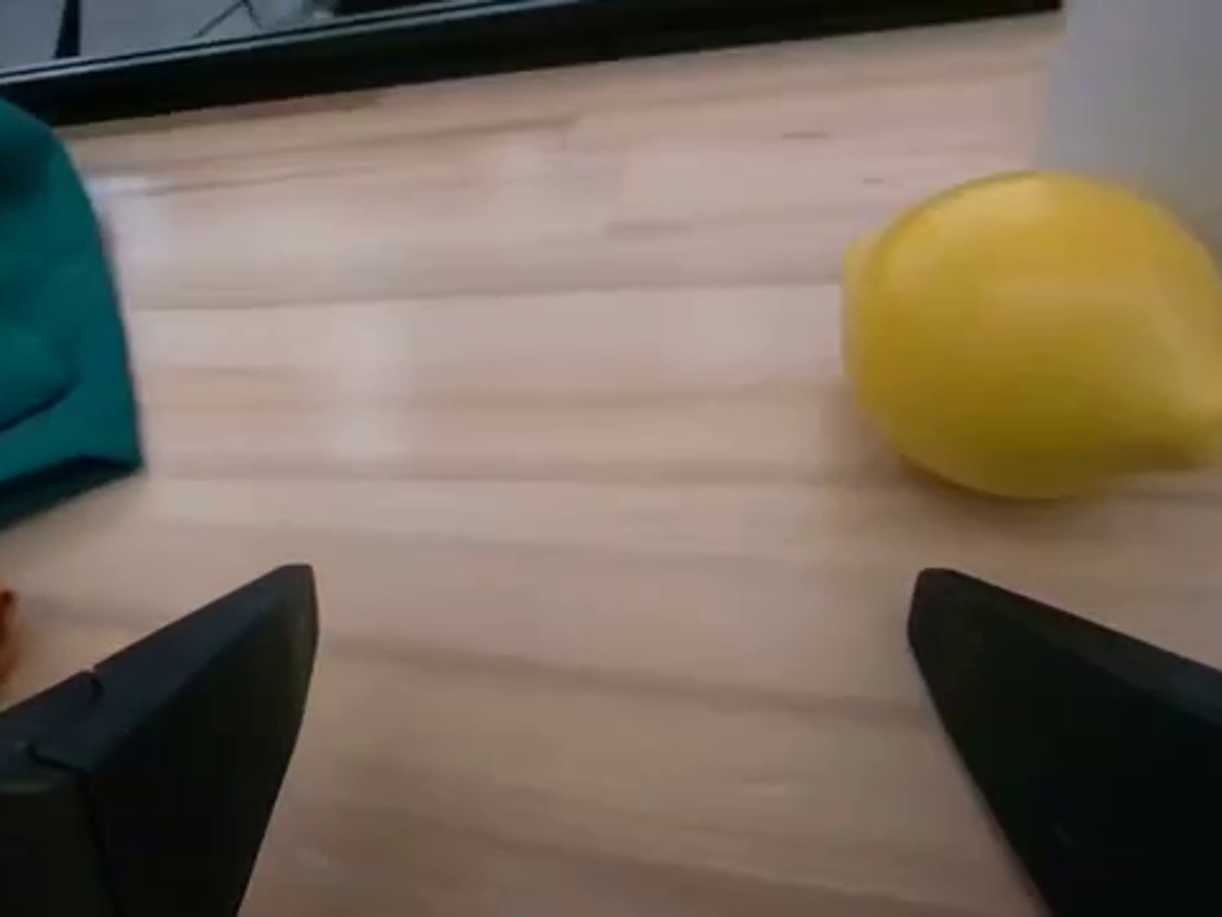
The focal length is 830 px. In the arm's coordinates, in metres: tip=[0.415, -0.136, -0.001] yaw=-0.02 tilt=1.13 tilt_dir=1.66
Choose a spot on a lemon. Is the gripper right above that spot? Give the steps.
Lemon: pixel (1042, 332)
Going straight down, the gripper lands at: (617, 631)
Error right in the image ≈ 0.056 m
Error up in the image ≈ 0.014 m
Image right, in the arm's axes = (cos(yaw), sin(yaw)) = (cos(-0.02), sin(-0.02)) = (1.000, -0.020)
Image up, in the arm's axes = (-sin(yaw), cos(yaw)) = (0.020, 1.000)
Move = error right × image right + error up × image up = 0.056 × (1.000, -0.020) + 0.014 × (0.020, 1.000) = (0.056, 0.013) m
Target = tip + move = (0.415, -0.136) + (0.056, 0.013) = (0.471, -0.123) m
Length of the move = √(0.056² + 0.013²) = 0.057 m
Lined up (within 0.02 m)? 0.057 ≥ 0.02, so no
